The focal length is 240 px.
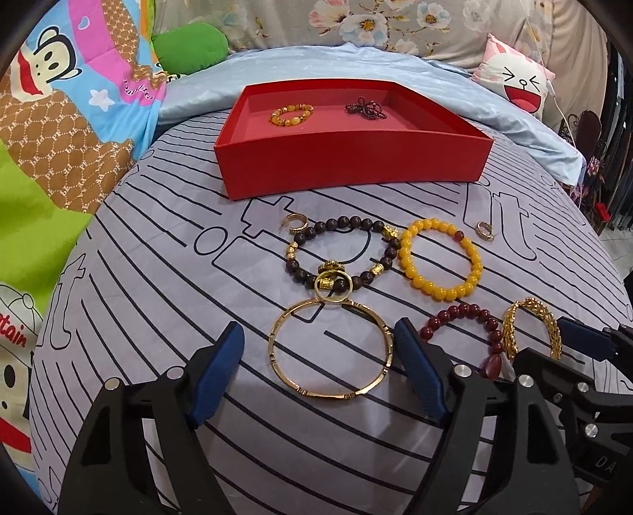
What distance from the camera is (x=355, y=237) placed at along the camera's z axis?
15.8 cm

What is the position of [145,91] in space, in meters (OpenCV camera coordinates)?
(-0.373, -0.361, 0.337)

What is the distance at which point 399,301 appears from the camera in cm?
12.9

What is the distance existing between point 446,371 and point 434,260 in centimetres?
9.0

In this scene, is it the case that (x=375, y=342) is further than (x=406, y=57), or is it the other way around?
(x=406, y=57)

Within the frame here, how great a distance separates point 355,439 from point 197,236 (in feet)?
0.52

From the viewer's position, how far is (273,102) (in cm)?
31.6

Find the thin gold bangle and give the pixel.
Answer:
(330, 353)

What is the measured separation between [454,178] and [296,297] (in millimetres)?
181

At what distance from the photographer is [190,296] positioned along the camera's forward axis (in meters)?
0.13

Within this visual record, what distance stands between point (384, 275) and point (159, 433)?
13.4cm

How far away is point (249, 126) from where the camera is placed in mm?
282

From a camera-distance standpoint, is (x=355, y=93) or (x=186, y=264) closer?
(x=186, y=264)

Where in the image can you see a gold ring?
(333, 287)

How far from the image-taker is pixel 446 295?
0.415 ft

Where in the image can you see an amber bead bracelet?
(291,115)

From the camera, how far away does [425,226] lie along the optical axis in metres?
0.16

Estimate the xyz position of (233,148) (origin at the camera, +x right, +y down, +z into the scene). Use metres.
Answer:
(-0.056, -0.074, 0.146)

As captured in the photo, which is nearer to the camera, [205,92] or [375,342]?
[375,342]

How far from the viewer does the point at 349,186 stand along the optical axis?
0.19 meters
